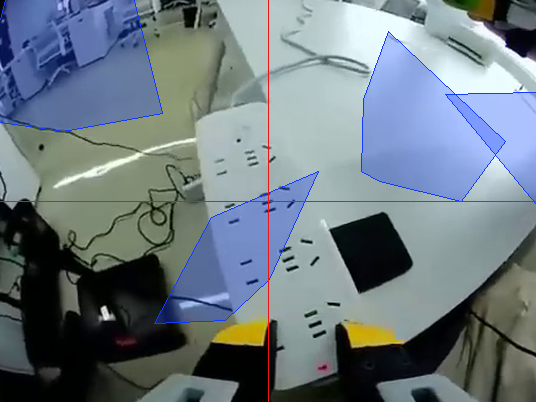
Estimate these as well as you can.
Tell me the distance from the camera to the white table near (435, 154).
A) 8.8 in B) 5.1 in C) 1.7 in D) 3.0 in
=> A
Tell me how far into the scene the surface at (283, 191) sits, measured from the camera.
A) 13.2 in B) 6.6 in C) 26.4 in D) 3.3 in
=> B
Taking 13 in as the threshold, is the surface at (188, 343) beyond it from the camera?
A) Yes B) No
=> A
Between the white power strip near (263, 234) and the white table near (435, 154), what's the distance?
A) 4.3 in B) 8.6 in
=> B
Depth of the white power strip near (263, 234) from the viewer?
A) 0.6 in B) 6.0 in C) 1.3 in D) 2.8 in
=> B
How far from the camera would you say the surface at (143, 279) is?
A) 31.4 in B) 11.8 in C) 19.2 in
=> A
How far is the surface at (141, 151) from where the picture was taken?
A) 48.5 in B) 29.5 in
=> A
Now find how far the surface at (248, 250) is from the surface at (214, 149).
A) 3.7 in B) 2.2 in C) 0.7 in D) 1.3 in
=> A
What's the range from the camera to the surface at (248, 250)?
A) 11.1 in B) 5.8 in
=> B
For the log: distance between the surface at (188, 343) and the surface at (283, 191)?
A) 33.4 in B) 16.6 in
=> A
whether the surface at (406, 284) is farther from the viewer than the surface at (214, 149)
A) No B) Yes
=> A
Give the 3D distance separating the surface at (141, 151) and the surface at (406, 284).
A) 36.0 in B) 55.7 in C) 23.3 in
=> B
